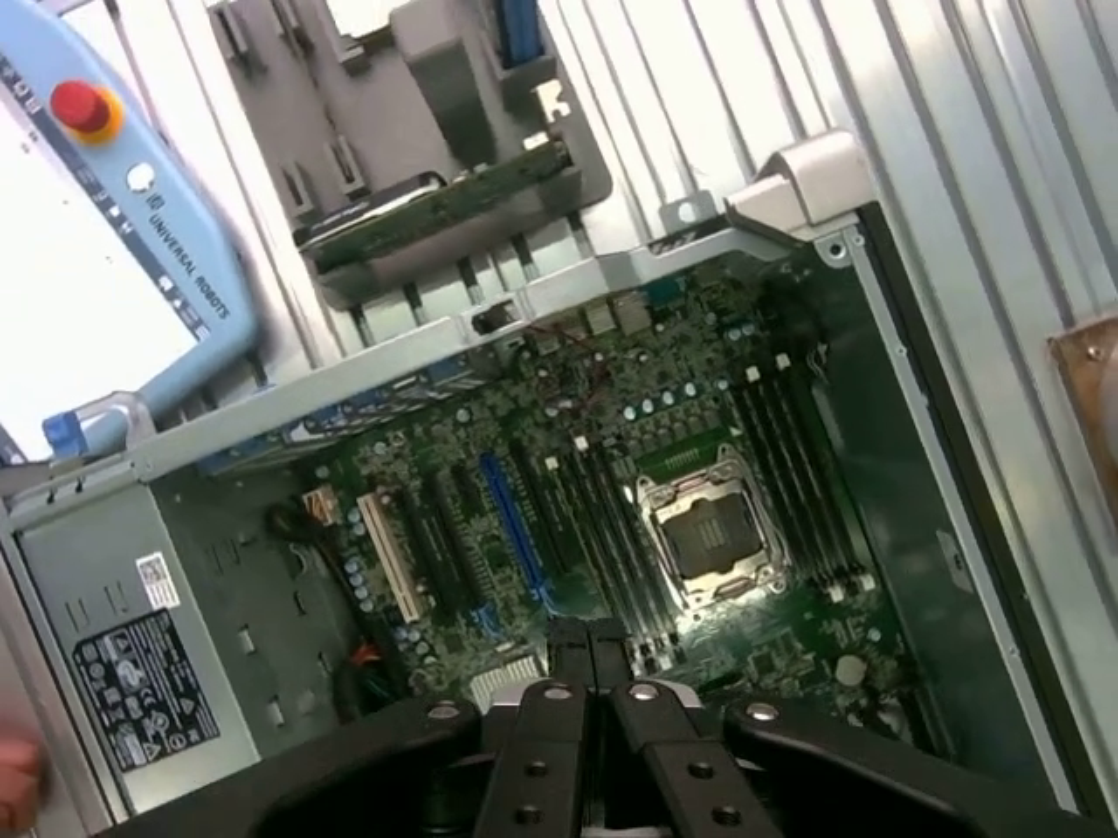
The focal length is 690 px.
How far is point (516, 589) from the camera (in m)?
0.451
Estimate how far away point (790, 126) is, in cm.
46.1
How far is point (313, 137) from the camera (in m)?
0.459
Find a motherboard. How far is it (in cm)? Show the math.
Location: (638, 470)
Edge pixels: (358, 608), (844, 485)
Span in the image = √((844 - 358)² + (608 - 485)²) = 501 px
Real span ≈ 32.5 cm
Distance from the camera = focal length · real span / span in the image = 690 · 32.5 / 501 = 44.8 cm
